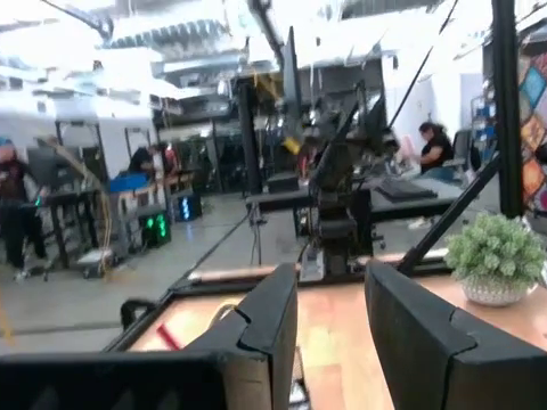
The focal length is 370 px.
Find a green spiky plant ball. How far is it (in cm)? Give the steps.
Location: (496, 252)
Edge pixels: (493, 283), (500, 215)
Size in pixels = sqrt((500 - 493)^2 + (283 - 215)^2) = 68 px
Physical size: about 11.2 cm
Depth = focal length * physical size / size in pixels = 370 * 11.2 / 68 = 60.9 cm
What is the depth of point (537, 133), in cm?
362.9
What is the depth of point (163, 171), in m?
5.154
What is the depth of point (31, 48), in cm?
423.6
